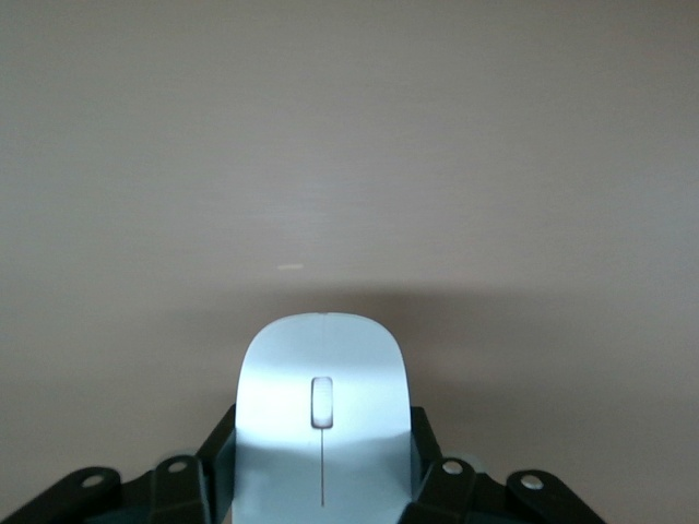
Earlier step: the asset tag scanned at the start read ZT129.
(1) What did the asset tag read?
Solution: The asset tag read ZT129.
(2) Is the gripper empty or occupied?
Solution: Occupied
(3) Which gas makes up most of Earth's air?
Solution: Nitrogen
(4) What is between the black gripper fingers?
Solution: A white computer mouse
(5) how far away is the small glossy white oval mouse seen at (322, 420) from the camera in this shot
Round it. Write numbers in words.
Solution: six inches
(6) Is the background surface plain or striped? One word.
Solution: Plain
